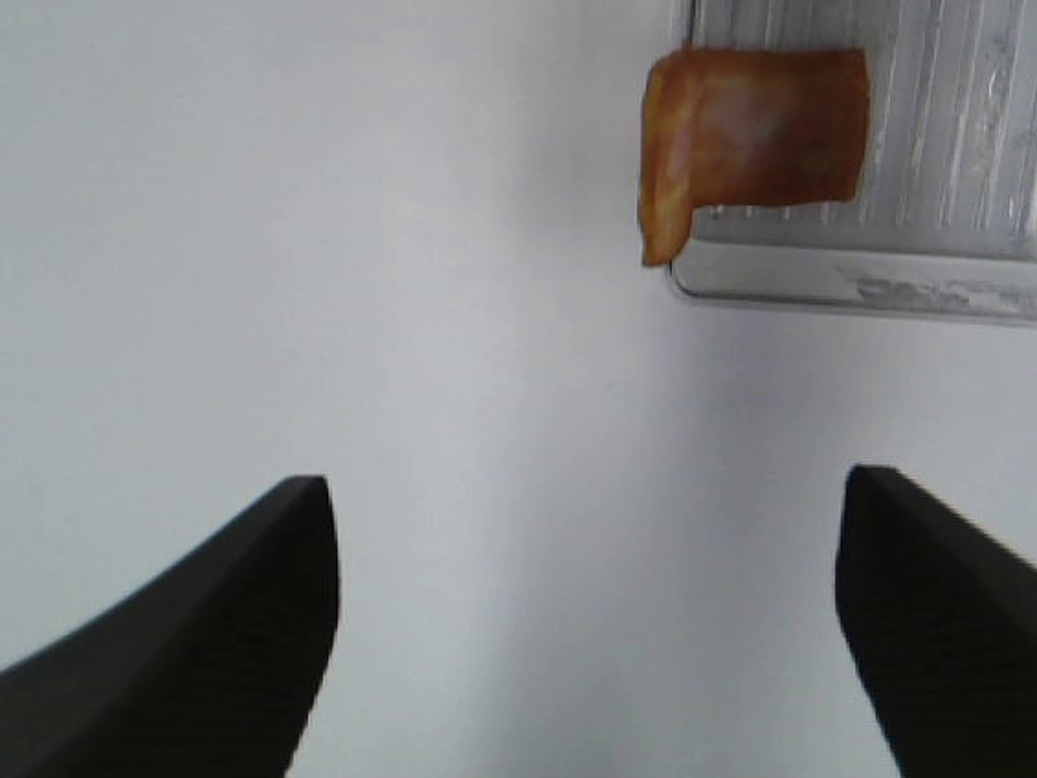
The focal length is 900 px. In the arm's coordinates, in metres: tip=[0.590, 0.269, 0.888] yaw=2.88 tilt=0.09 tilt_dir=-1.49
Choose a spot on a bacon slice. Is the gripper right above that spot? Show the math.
Bacon slice: at (747, 127)
Going straight down, the gripper lands at: (591, 259)
Error right in the picture ≈ 0.043 m
Error up in the picture ≈ 0.040 m
Picture right, in the arm's axes = (cos(yaw), sin(yaw)) = (cos(2.88), sin(2.88)) = (-0.966, 0.259)
Picture up, in the arm's axes = (-sin(yaw), cos(yaw)) = (-0.259, -0.966)
Move = error right · picture right + error up · picture up = 0.043 · (-0.966, 0.259) + 0.040 · (-0.259, -0.966) = (-0.052, -0.028) m
Target = tip + move = (0.590, 0.269) + (-0.052, -0.028) = (0.538, 0.241) m
Length of the move = √((-0.052)² + (-0.028)²) = 0.059 m
Lined up (within 0.02 m)? 0.059 ≥ 0.02, so no
